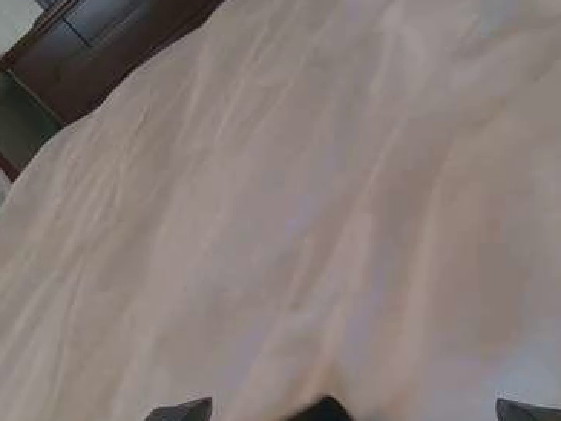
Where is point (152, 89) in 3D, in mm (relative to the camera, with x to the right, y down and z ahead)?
(-234, -221, 1158)

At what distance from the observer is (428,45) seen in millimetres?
498

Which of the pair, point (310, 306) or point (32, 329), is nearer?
point (310, 306)

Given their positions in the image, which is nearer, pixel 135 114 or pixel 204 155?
pixel 204 155

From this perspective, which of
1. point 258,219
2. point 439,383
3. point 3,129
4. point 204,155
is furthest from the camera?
point 3,129

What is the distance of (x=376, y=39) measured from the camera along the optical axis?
0.59 meters

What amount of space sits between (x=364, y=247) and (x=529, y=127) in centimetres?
11.6

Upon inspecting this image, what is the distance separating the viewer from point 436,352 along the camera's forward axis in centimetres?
26.4

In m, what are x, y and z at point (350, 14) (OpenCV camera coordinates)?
(0.078, -0.215, 0.682)

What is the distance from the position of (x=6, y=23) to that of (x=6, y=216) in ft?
8.19

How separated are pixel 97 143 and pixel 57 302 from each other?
0.53 m

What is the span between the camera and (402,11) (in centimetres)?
58.4

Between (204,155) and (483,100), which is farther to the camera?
(204,155)

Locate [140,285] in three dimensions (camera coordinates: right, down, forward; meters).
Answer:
(-0.122, 0.067, 0.532)

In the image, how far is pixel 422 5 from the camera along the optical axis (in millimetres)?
557

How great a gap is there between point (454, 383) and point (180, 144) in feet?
1.96

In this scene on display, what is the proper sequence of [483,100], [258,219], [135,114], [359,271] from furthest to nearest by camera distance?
[135,114] → [258,219] → [483,100] → [359,271]

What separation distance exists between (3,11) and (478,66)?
11.269 feet

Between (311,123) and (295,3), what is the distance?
0.45 metres

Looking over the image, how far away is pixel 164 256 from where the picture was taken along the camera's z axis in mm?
541

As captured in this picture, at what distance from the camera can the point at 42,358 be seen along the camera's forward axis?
54.9cm

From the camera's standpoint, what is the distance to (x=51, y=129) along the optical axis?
334.4 centimetres

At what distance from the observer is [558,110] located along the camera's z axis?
32.0cm
